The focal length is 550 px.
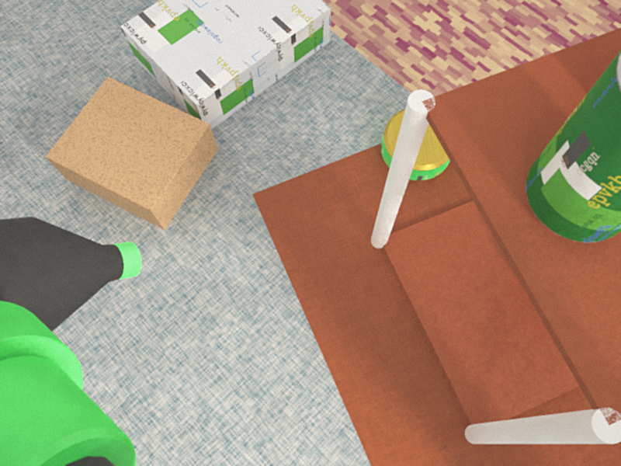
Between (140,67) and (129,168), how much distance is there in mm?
190

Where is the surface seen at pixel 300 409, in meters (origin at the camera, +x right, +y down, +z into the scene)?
(-0.011, 0.182, 0.569)

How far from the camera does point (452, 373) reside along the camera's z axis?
572 millimetres

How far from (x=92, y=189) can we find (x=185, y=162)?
0.12 m

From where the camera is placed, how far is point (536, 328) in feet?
1.93

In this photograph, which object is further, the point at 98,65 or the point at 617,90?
the point at 98,65

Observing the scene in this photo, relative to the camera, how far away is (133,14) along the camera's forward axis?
755 millimetres

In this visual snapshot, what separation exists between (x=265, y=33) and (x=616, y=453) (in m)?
0.59

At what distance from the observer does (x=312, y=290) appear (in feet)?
2.01

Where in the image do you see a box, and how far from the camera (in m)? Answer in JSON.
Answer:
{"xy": [224, 48], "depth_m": 0.657}

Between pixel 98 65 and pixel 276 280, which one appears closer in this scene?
pixel 276 280

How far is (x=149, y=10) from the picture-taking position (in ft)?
2.23

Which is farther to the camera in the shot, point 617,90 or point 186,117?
point 186,117

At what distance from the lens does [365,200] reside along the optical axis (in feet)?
2.14

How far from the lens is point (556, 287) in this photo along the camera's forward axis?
328mm

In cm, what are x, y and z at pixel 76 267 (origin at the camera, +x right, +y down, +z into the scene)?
(-16.9, 2.5, 39.9)

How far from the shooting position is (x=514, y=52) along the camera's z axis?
1728mm

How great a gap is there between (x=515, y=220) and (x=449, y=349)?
271 mm
